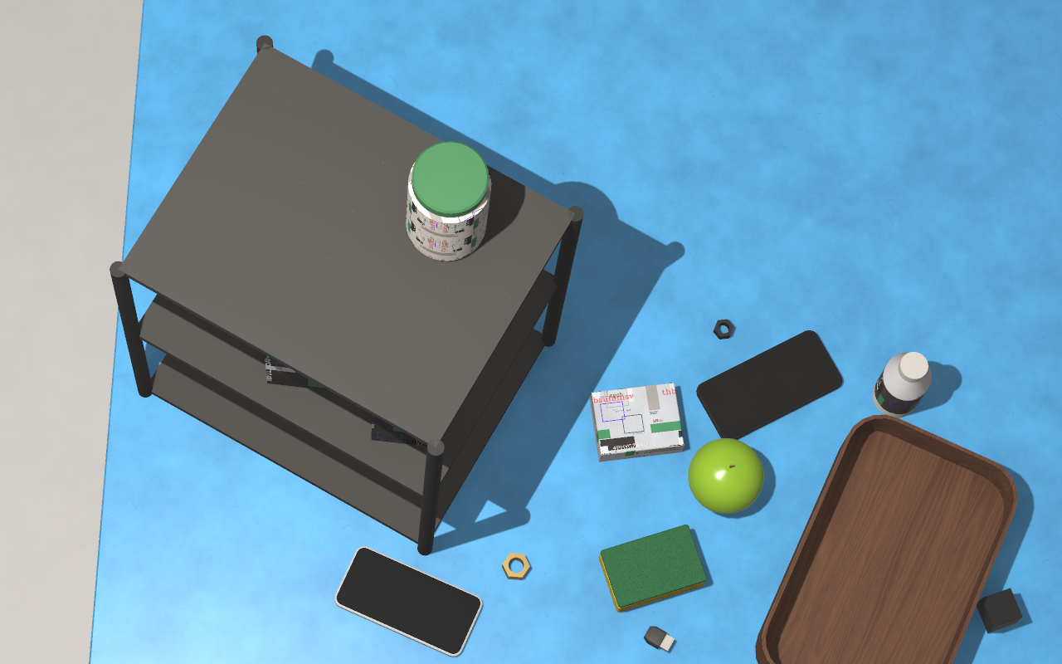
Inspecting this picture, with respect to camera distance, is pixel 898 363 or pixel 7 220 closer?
pixel 898 363

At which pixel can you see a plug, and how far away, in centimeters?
[658,638], 317.9 centimeters

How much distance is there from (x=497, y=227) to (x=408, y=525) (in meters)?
0.452

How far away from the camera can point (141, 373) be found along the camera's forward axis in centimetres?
315.2

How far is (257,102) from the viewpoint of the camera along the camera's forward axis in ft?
9.552

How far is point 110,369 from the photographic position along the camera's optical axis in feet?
12.923

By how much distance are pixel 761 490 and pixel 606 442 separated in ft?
0.569

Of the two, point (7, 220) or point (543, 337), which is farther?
point (7, 220)

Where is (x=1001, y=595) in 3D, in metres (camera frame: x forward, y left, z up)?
(3.195, -0.500, -0.280)

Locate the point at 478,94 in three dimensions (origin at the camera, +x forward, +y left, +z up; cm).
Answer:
(336.8, 5.9, 26.7)

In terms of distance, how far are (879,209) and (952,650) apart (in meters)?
0.511

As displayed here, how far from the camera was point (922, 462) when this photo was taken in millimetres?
3266

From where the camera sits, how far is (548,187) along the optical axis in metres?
3.339

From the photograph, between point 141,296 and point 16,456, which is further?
point 16,456

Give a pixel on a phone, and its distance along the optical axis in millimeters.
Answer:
(769, 386), 3276 millimeters

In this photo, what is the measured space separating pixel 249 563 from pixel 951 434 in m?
0.775

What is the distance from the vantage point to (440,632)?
3173 mm

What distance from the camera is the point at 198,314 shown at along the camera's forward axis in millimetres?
2846

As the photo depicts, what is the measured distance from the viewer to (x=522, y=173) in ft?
10.966
